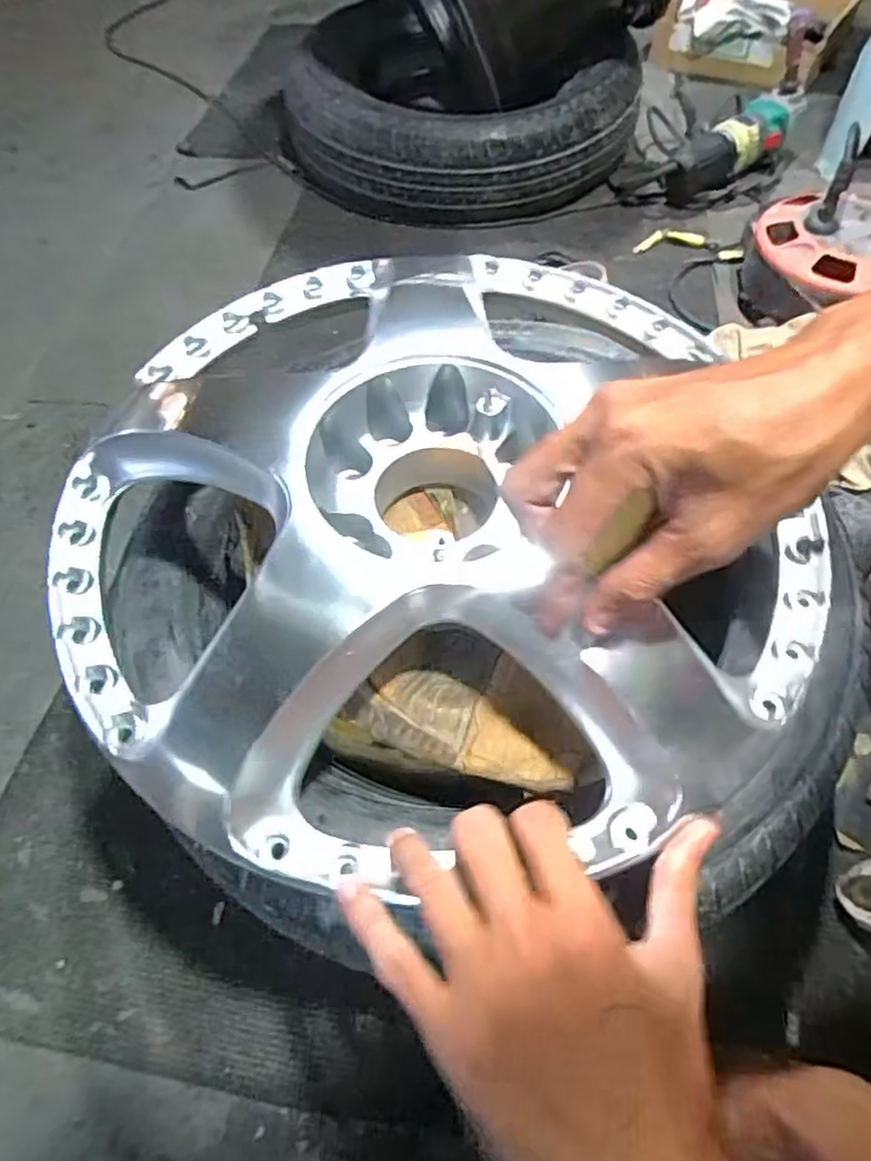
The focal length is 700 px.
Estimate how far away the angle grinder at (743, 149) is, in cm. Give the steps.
Edge pixels: (664, 189), (805, 100)
Real size ≈ 24.2 cm
Apparent size = √((805 - 664)² + (189 - 100)²) = 167 px
Depth = focal length × real size / apparent size = 700 × 24.2 / 167 = 101.4 cm
